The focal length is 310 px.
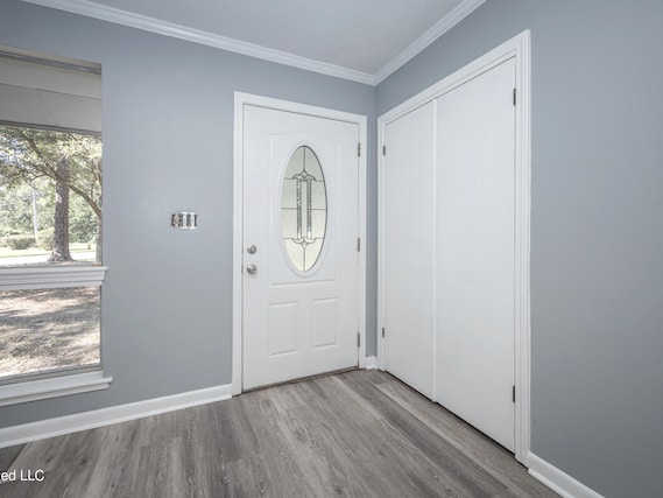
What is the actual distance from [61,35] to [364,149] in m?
2.14

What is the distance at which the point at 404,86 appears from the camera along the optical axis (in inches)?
95.1

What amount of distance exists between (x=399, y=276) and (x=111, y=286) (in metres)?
2.04

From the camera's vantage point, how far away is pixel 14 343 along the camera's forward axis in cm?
177

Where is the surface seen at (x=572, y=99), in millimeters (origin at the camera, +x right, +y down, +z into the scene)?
(1066, -663, 1419)

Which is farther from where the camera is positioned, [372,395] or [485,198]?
[372,395]

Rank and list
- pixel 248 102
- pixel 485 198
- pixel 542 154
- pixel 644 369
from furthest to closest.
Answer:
pixel 248 102
pixel 485 198
pixel 542 154
pixel 644 369

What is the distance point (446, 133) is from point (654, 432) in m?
1.74

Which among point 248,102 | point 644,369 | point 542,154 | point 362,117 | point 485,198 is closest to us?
point 644,369

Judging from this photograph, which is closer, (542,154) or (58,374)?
(542,154)

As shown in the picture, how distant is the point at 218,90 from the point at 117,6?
69 cm

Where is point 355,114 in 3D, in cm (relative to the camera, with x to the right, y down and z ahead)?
(20, -116, 266)

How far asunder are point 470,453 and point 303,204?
6.35ft

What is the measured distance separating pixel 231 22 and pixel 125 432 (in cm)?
266

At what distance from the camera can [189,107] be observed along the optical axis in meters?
2.06

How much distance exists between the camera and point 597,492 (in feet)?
4.45

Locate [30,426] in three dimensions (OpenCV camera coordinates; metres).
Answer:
(-1.73, 1.02, 1.67)

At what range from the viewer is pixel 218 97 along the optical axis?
215 centimetres

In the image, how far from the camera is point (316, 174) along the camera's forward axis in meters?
2.53

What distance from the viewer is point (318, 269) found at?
2.55 metres

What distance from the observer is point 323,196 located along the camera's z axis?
2560mm

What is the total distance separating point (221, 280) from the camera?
2.18 m

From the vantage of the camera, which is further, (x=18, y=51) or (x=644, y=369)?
(x=18, y=51)
